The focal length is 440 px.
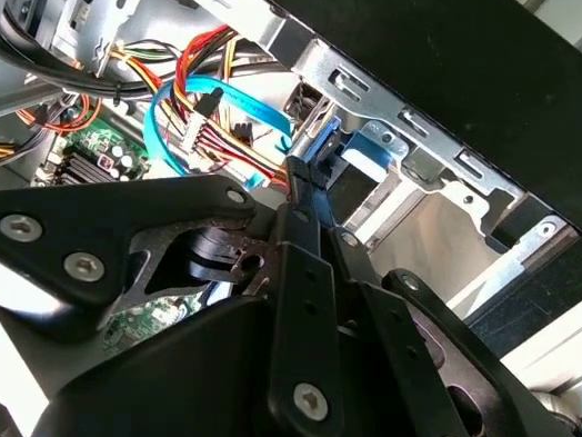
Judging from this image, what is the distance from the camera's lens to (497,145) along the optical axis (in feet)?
0.423

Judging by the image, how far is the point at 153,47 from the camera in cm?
28.2

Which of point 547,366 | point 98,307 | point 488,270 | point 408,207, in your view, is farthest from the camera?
point 547,366

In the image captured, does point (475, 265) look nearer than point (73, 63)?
Yes

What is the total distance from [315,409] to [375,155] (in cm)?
10.2

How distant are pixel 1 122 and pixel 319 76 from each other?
0.313m

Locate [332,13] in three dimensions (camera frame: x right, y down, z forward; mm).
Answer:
(11, -56, 120)

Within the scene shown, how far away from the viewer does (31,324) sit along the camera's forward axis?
0.067 m

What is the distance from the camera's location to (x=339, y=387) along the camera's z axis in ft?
0.228

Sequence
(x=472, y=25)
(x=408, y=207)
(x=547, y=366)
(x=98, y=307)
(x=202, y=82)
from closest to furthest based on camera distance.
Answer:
(x=98, y=307)
(x=472, y=25)
(x=202, y=82)
(x=408, y=207)
(x=547, y=366)

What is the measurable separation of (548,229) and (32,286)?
0.146 meters

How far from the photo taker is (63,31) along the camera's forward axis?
0.806 feet

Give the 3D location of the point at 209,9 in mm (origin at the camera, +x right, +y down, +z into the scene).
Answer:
(-24, -62, 129)

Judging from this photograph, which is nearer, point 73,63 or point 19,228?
point 19,228

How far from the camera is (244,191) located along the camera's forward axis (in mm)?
118

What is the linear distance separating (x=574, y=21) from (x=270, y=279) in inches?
10.77

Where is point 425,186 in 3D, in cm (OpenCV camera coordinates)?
(4.8, -1.2, 15.9)

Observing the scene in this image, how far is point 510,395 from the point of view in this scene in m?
0.096

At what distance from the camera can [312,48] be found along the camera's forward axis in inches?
5.14

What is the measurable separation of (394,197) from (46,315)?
0.411 ft

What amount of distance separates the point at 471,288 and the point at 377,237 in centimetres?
18.0

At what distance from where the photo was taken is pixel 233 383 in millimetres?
69

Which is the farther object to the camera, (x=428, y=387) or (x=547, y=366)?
(x=547, y=366)
